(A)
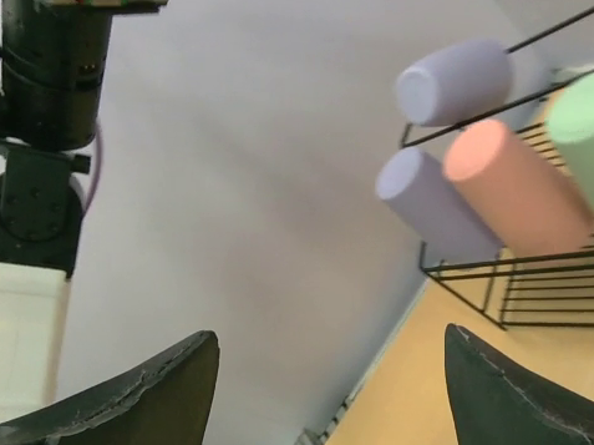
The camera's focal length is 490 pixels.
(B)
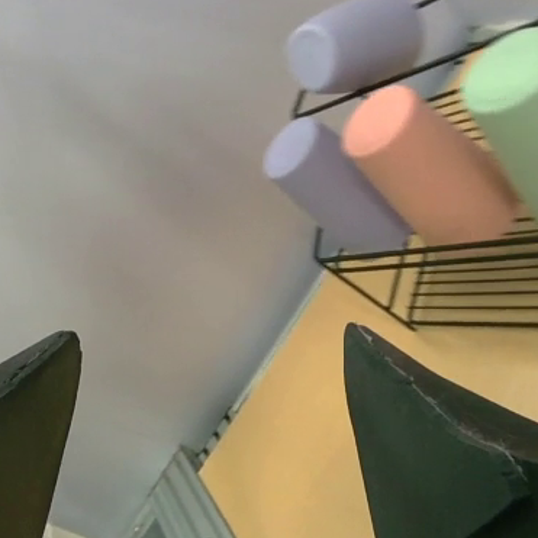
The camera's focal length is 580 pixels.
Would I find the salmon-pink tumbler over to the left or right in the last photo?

right

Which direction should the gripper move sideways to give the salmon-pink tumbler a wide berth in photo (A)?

left

